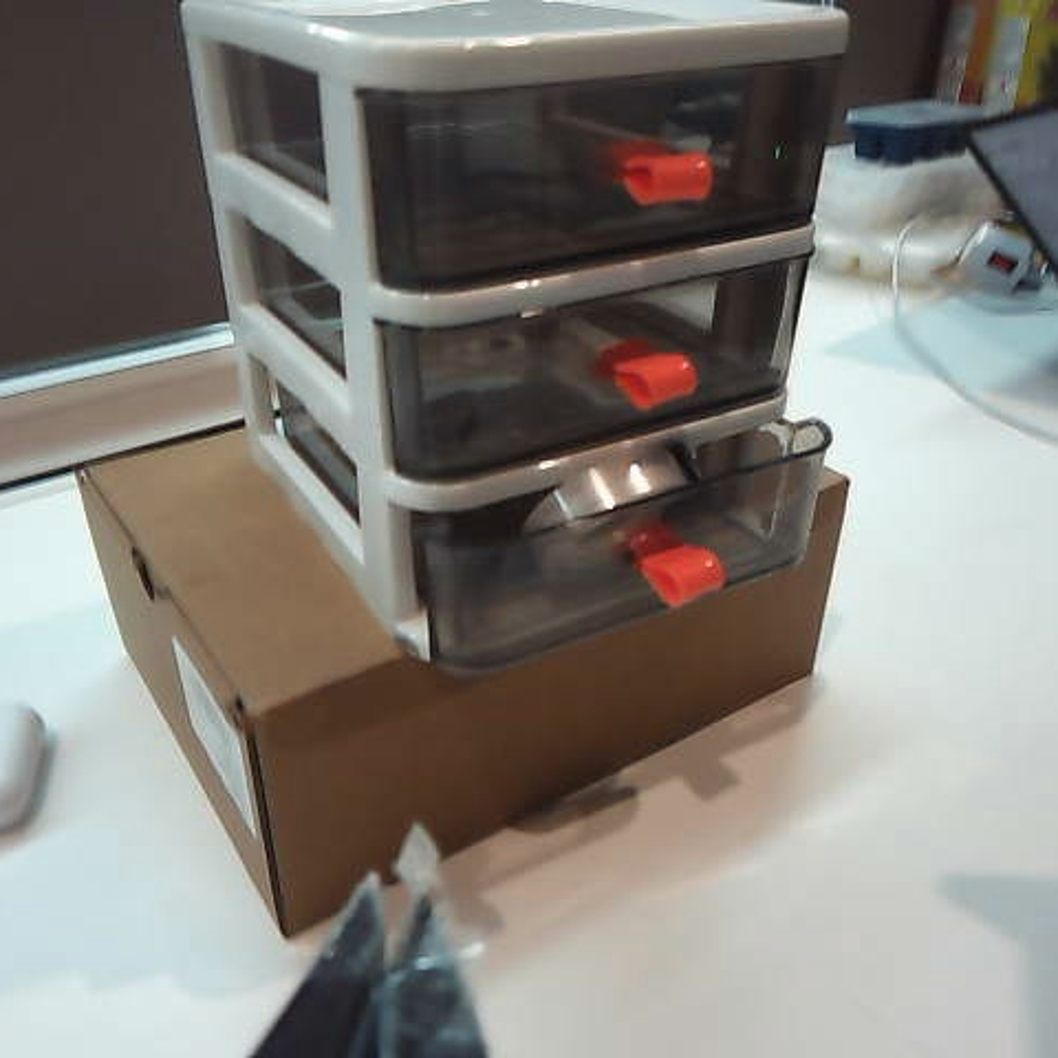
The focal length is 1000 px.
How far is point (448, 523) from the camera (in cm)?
26.1
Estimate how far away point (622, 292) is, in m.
0.25
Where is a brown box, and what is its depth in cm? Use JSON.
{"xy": [322, 739], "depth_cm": 27.9}
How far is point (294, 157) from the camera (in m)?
0.29
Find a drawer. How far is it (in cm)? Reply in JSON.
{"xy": [523, 574], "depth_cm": 26.3}
